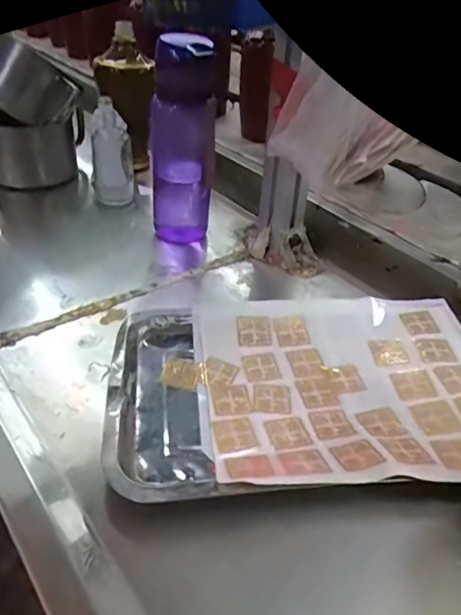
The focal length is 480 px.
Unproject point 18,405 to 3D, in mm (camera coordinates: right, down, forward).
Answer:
(-172, 79, 393)

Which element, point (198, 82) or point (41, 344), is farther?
point (198, 82)

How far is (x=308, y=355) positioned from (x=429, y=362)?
113 millimetres

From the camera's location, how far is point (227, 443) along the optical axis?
0.377m

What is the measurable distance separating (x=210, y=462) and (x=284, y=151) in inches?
11.15

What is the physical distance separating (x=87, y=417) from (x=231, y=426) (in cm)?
11.8

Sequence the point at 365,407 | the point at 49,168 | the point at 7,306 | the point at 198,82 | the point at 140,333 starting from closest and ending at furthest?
the point at 365,407, the point at 140,333, the point at 198,82, the point at 7,306, the point at 49,168

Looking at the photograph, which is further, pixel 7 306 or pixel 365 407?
pixel 7 306

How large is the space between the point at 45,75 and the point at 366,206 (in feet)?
1.525

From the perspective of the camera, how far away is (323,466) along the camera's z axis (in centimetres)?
34.7

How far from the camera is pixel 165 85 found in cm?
52.7

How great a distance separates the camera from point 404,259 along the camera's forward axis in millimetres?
560

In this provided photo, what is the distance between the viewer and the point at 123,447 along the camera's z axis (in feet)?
1.170

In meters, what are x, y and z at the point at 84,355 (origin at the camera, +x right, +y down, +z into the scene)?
(-0.137, 0.044, 0.453)

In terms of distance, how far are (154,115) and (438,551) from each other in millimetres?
507

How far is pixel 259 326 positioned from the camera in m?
0.483

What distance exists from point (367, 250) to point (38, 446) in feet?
1.389

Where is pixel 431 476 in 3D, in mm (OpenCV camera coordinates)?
(143, 120, 345)

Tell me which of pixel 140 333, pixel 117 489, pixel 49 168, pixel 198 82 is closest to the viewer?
pixel 117 489

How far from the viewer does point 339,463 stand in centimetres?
35.5

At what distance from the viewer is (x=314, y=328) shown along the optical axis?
1.608ft

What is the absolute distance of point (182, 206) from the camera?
56.8 centimetres

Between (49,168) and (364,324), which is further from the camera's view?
(49,168)
